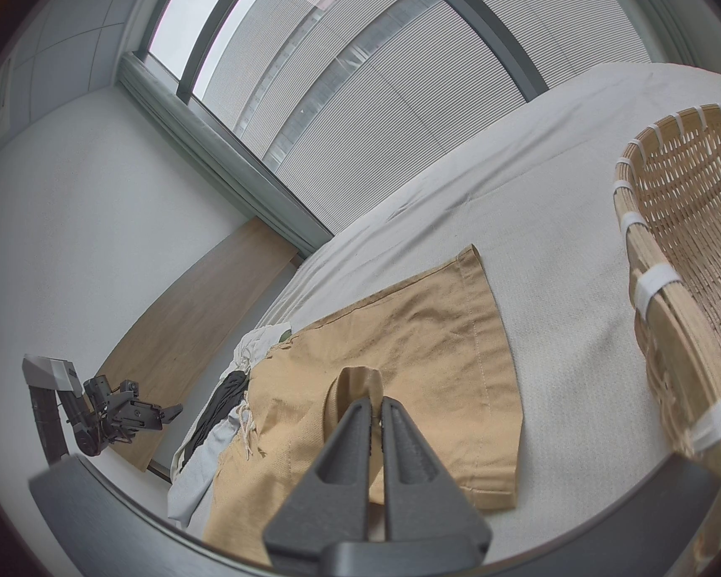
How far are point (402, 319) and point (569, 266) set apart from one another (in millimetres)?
169

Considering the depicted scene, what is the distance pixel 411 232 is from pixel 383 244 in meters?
0.083

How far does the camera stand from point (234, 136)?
1.127 m

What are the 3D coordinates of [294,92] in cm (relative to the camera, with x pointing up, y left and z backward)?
(105.0, 37.1, -89.5)

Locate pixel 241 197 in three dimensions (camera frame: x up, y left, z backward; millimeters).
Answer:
(575, 767, -1235)

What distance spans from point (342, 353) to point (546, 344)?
22.7 centimetres

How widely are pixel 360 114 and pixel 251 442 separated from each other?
50.52 inches

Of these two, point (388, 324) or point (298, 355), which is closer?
point (388, 324)

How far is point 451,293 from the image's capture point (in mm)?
203

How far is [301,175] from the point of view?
1216mm

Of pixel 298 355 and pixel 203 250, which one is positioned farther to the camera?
pixel 203 250

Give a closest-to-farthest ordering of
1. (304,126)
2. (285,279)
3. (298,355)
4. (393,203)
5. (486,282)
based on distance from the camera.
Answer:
(486,282), (298,355), (393,203), (304,126), (285,279)

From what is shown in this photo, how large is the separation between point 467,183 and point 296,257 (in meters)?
1.279

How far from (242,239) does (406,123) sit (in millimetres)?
1115

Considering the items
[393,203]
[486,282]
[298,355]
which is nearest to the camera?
[486,282]

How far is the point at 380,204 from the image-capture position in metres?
0.997

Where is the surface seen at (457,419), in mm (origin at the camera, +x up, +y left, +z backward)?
(-80, -57, -111)

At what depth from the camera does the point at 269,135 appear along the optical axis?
3.588ft

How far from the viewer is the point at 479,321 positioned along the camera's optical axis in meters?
0.156

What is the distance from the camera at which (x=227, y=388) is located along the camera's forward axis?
19.61 inches

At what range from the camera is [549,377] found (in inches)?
3.63

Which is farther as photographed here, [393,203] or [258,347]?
[393,203]

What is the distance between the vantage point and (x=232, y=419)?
389mm
